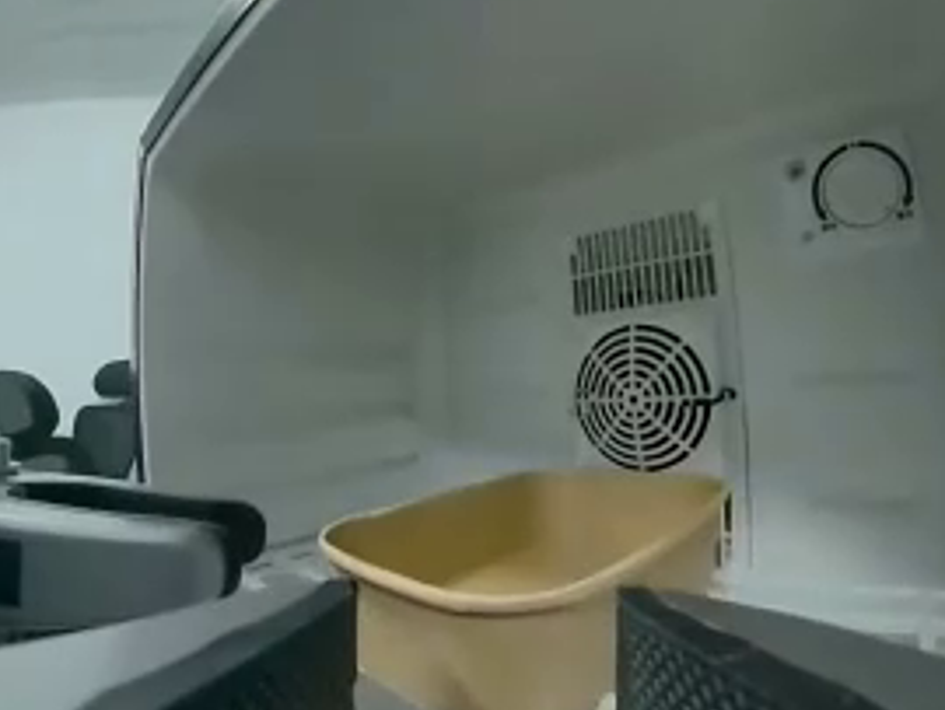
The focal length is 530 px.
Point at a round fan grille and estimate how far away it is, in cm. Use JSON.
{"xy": [649, 396], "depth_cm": 27.5}
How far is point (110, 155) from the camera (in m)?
2.117
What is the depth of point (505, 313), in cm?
35.8
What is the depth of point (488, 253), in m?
0.368
